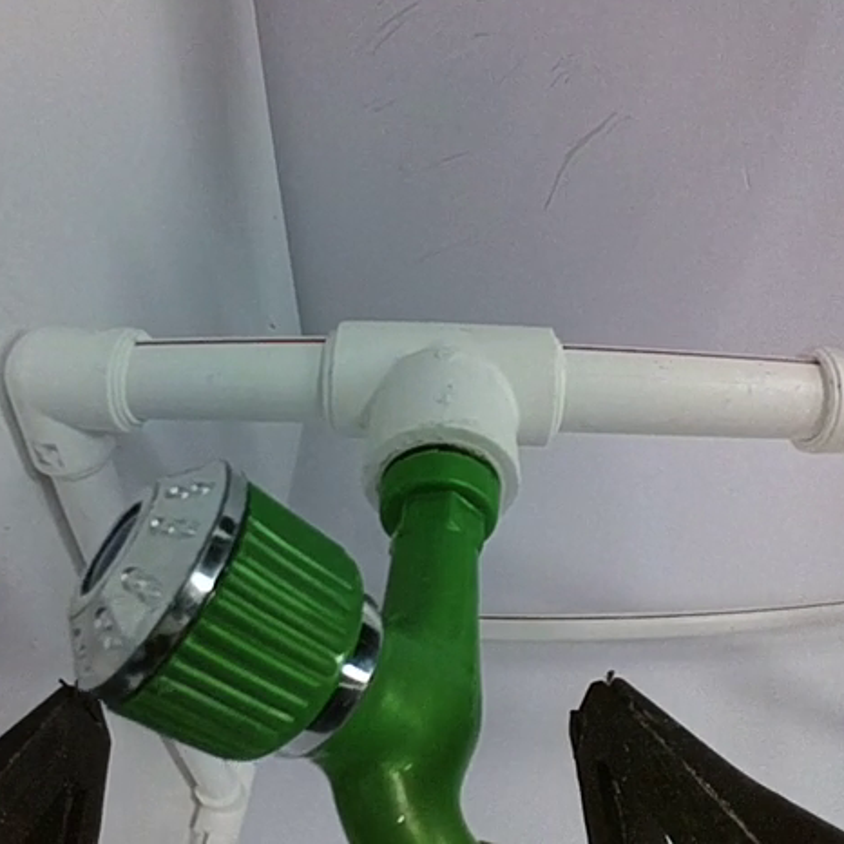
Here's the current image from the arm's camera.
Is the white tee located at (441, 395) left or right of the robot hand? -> Right
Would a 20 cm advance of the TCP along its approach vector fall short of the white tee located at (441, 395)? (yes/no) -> No
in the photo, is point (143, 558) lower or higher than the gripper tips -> Higher
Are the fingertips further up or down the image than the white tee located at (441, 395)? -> Down
